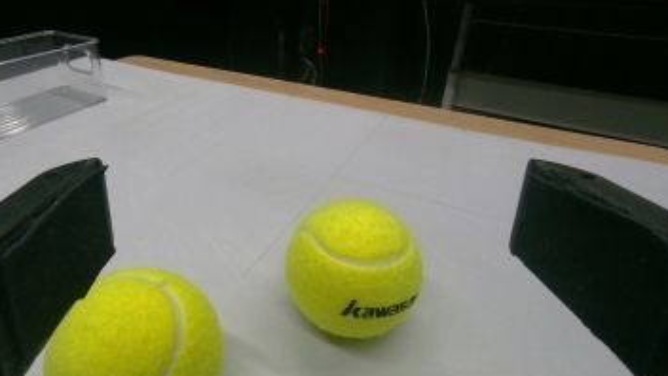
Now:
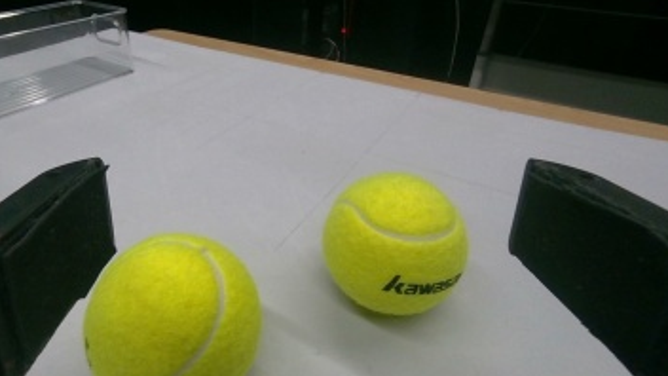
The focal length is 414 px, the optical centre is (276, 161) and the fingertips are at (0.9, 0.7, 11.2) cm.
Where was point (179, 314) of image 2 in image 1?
[136, 350]
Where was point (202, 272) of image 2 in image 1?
[160, 306]
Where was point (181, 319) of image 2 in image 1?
[138, 355]
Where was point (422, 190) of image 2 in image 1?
[376, 216]
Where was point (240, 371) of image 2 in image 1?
out of view
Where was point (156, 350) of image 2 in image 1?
out of view
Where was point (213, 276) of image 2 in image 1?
[172, 309]
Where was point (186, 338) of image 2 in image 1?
[143, 374]
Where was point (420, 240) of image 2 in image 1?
[374, 265]
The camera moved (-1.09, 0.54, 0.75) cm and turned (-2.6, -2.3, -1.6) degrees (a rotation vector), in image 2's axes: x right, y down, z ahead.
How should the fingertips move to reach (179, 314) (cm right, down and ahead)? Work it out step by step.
Match in image 1: (136, 350)
Lens distortion: small
Corrected for the turn = (136, 350) rotated by (2.6, 2.3, 1.6) degrees = (152, 322)
Parallax in x = 152 − 179 = -27 px
Pixels from centre = 152 − 276 = -124 px
Depth = (focal length × move right − pixels from centre × move ahead) ÷ parallax = (414 × (-1.09) − (-124) × 0.75) ÷ (-27) = (-451.26 − (-93)) ÷ (-27) = -358.26 ÷ (-27) = 13.3 cm
Right of the camera = (x − centre x) × depth ÷ focal length = (179 − 276) × 13.3 ÷ 414 = -3.1 cm
Down from the camera = (y − centre y) × depth ÷ focal length = (314 − 161) × 13.3 ÷ 414 = 4.9 cm
Offset = (right, down, depth) − fingertips = (-3.1, 4.9, 13.3) − (0.9, 0.7, 11.2) = (-4.0, 4.2, 2.1) cm
Between the fingers? no
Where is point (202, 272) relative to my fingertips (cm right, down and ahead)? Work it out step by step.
Match in image 1: (160, 306)
Lens distortion: small
Corrected for the turn = (160, 306) rotated by (2.6, 2.3, 1.6) degrees = (176, 281)
Parallax in x = 176 − 202 = -26 px
Pixels from centre = 176 − 276 = -100 px
Depth = (focal length × move right − pixels from centre × move ahead) ÷ parallax = (414 × (-1.09) − (-100) × 0.75) ÷ (-26) = (-451.26 − (-75)) ÷ (-26) = -376.26 ÷ (-26) = 14.5 cm
Right of the camera = (x − centre x) × depth ÷ focal length = (202 − 276) × 14.5 ÷ 414 = -2.6 cm
Down from the camera = (y − centre y) × depth ÷ focal length = (272 − 161) × 14.5 ÷ 414 = 3.9 cm
Offset = (right, down, depth) − fingertips = (-2.6, 3.9, 14.5) − (0.9, 0.7, 11.2) = (-3.5, 3.2, 3.3) cm
Between the fingers? no
